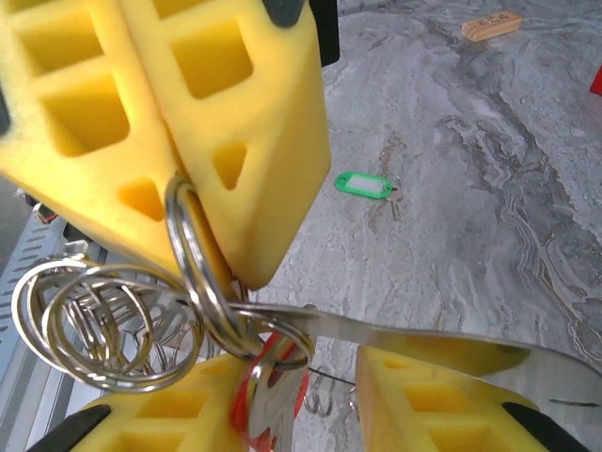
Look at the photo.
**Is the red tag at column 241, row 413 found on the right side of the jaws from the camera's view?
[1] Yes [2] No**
2

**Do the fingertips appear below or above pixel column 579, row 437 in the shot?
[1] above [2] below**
1

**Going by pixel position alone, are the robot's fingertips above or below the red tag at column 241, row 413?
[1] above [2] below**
1

